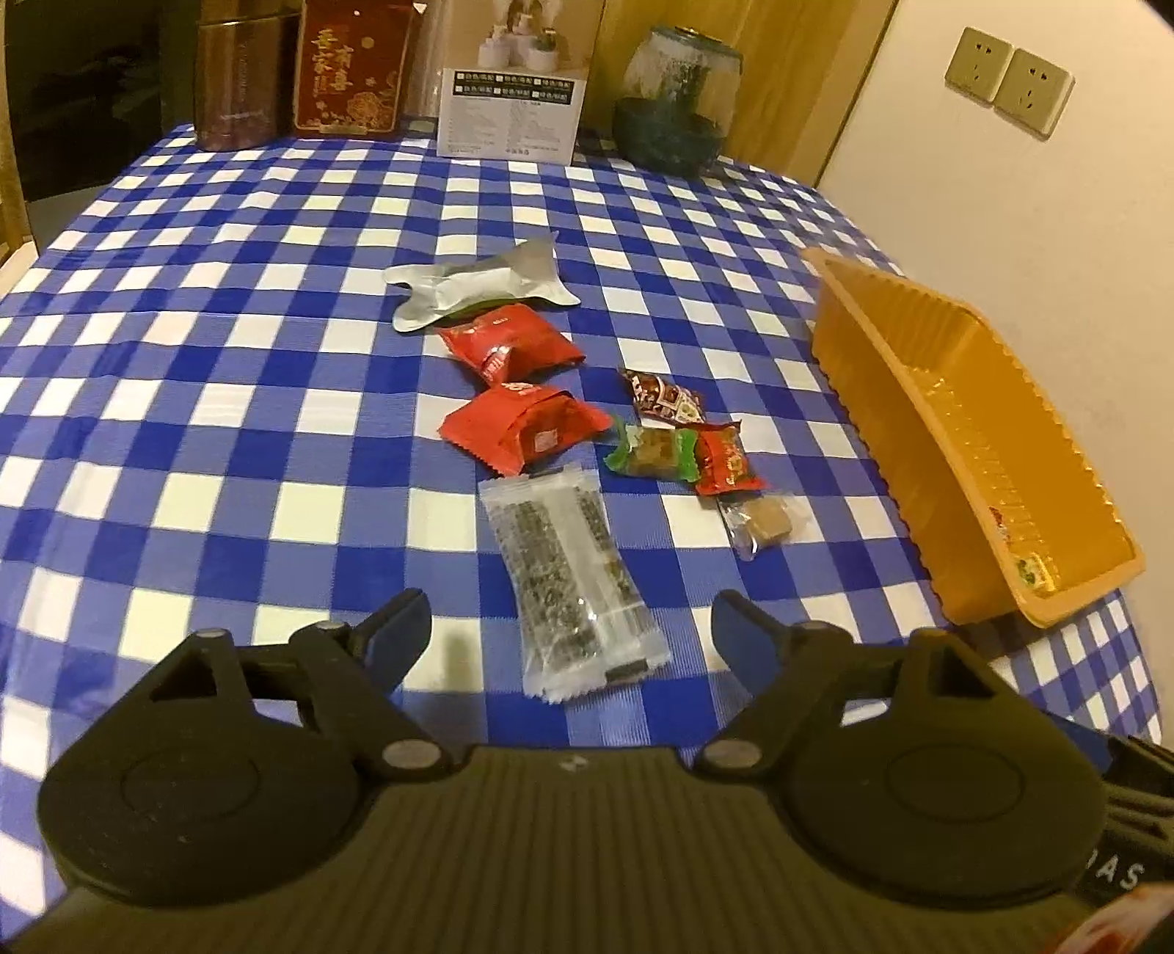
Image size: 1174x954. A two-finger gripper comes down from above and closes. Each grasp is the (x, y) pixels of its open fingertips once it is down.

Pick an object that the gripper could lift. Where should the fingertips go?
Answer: [[478, 593], [637, 567]]

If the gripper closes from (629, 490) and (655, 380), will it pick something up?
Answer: Yes

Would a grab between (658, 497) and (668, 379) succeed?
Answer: Yes

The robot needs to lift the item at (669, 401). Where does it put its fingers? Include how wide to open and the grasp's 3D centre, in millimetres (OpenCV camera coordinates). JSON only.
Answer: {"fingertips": [[610, 362], [655, 499]], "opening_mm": 88, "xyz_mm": [28, -20, 260]}

